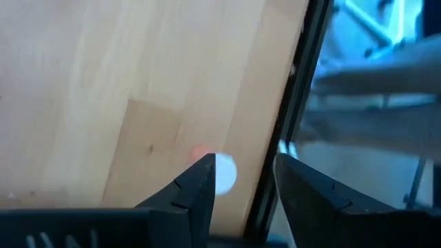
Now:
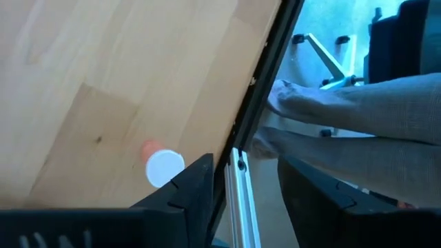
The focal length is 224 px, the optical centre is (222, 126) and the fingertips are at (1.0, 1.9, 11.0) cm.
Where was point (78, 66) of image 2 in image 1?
[124, 83]
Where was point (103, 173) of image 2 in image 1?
[159, 180]
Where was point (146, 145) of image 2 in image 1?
[194, 150]
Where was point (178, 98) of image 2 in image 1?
[219, 99]
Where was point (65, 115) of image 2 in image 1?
[119, 130]
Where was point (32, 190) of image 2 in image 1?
[102, 199]
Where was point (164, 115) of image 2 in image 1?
[208, 118]
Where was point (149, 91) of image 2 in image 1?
[191, 97]
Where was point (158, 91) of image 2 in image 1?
[199, 95]
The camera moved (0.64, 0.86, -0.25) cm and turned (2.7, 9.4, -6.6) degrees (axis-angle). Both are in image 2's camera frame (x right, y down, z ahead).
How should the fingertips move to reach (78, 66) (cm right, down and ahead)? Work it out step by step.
In image 1: (124, 83)
Lens distortion: small, but the parallax is too slight for a reliable depth
Depth by eye: about 16.5 cm
Right of the camera: about -10.8 cm
Down from the camera: about -4.5 cm
Offset = (right, down, depth) - fingertips = (-10.8, -4.5, 16.5) - (1.0, 1.9, 11.0) = (-11.8, -6.4, 5.5) cm
Between the fingers? no
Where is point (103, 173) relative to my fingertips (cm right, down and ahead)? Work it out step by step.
In image 1: (159, 180)
Lens distortion: small
Without the rotation = (159, 180) rotated by (-2.7, -9.4, 6.6) degrees = (109, 185)
Disparity in y = 185 - 173 = 12 px
Pixels from centre = 185 - 126 = 59 px
Depth = (focal length * move down - pixels from centre * move ahead) / disparity = (224 * 0.86 - 59 * (-0.25)) / 12 = (192.64 - (-14.75)) / 12 = 207.39 / 12 = 17.3 cm
Right of the camera = (x - centre x) * depth / focal length = (103 - 222) * 17.3 / 224 = -9.2 cm
Down from the camera = (y - centre y) * depth / focal length = (173 - 126) * 17.3 / 224 = 3.6 cm
Offset = (right, down, depth) - fingertips = (-9.2, 3.6, 17.3) - (1.0, 1.9, 11.0) = (-10.2, 1.7, 6.3) cm
Between the fingers? no
